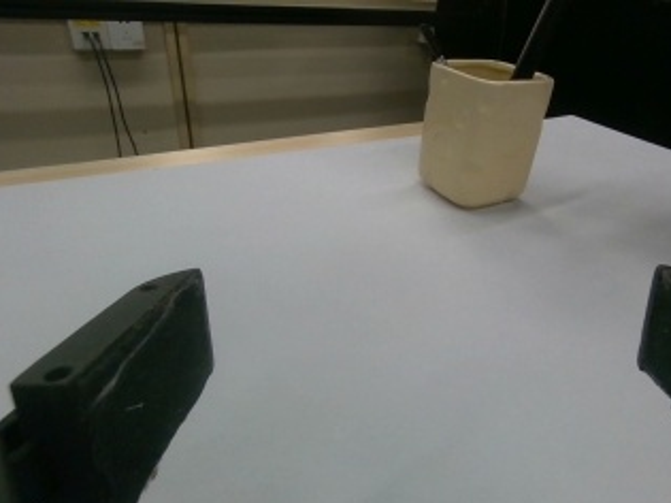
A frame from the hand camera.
The depth of the cup is 0.35 m.
For the cup, the width is 0.10 m.
